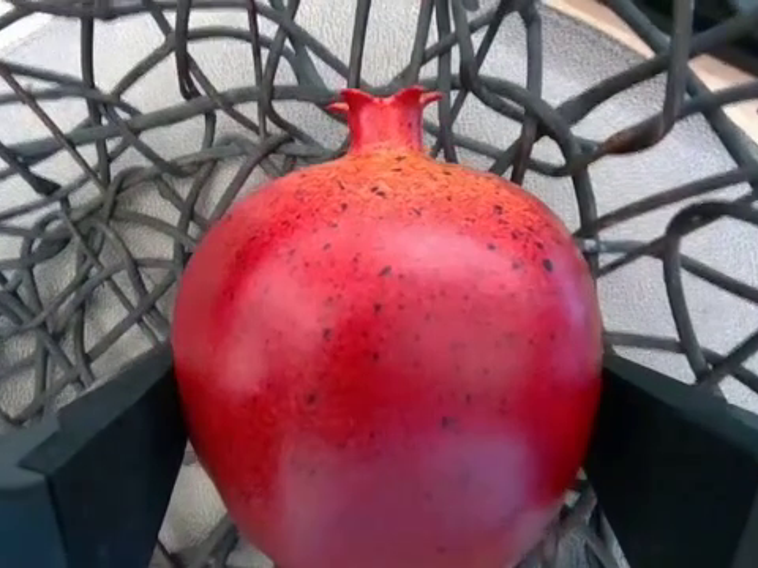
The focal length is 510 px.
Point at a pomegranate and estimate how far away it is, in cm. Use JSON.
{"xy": [389, 366], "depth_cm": 6.8}
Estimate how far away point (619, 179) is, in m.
0.15
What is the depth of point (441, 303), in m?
0.07
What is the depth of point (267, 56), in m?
0.16
